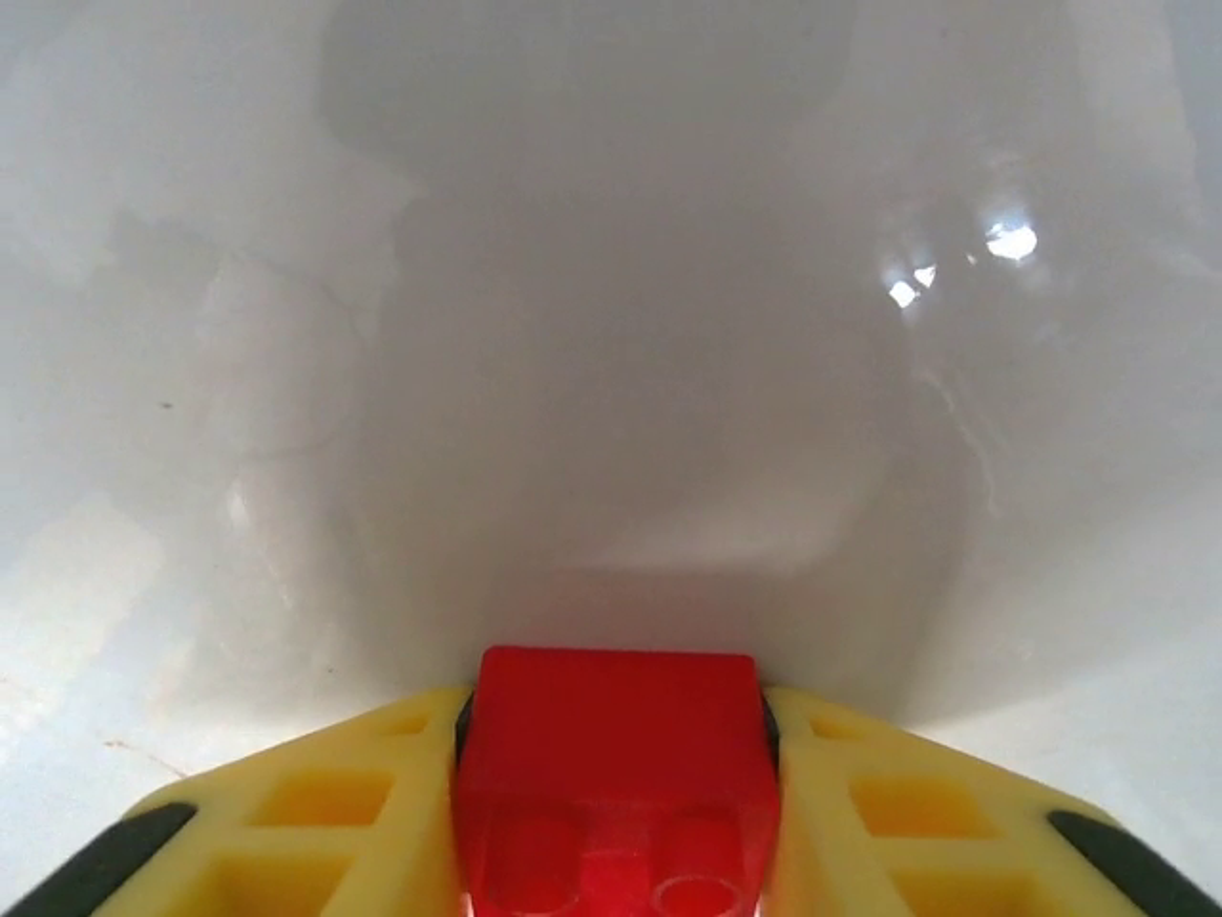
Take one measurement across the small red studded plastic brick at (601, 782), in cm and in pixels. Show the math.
Physical span: about 3.1 cm
Edge pixels: (455, 782), (776, 782)
Span in the image = 776 - 455 = 321 px
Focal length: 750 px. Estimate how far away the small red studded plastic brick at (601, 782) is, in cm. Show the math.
Distance from the camera = focal length * physical span / span in the image = 750 * 3.1 / 321 = 7.2 cm
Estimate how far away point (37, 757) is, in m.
0.101
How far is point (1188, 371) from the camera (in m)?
0.064
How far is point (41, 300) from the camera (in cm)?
6.5
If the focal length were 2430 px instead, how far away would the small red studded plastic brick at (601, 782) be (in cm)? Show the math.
Distance from the camera = focal length * physical span / span in the image = 2430 * 3.1 / 321 = 23.5 cm
